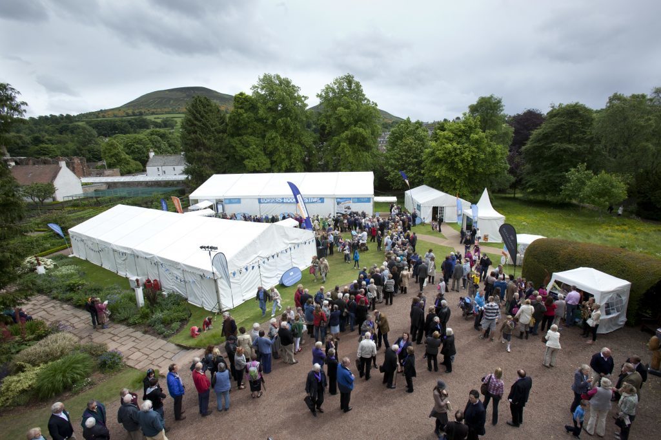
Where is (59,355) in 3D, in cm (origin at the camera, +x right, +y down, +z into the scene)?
(-776, 387, 920)

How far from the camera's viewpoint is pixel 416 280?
43.4 feet

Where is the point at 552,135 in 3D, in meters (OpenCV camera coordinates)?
(21.37, -8.15, 30.91)

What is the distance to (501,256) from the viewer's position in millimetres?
15430

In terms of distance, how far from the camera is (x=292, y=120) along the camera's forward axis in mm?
33500

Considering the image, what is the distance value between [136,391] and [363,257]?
35.6 feet

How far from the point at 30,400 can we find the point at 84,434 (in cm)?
401

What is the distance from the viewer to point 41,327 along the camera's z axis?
10.9 meters

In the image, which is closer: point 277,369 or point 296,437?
point 296,437

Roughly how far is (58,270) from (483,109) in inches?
1414

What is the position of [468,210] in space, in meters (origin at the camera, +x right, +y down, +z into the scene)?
(8.18, -0.53, 18.94)

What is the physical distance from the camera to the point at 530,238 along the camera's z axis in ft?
49.7

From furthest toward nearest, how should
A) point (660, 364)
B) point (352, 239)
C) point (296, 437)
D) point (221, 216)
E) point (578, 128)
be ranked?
1. point (578, 128)
2. point (221, 216)
3. point (352, 239)
4. point (660, 364)
5. point (296, 437)

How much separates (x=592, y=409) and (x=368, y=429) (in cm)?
408

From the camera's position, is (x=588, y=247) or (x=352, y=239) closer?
(x=588, y=247)

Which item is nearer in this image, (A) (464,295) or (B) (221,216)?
(A) (464,295)

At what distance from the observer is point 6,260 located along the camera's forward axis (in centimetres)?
738

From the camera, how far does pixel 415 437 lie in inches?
235

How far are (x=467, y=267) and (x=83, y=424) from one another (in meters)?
11.5

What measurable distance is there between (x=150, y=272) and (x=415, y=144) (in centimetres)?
2786

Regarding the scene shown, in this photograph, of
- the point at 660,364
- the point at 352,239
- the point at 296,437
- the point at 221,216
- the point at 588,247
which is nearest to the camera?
the point at 296,437

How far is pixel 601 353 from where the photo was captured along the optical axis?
6629 mm

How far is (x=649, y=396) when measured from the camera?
6887 millimetres
